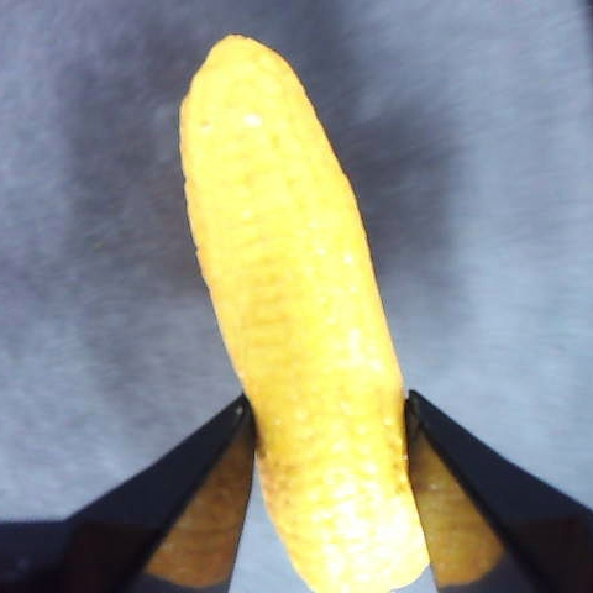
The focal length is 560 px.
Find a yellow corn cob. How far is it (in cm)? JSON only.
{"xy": [284, 256], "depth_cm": 11.1}
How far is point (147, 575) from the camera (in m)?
0.067
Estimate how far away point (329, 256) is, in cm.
11.3
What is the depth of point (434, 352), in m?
0.173
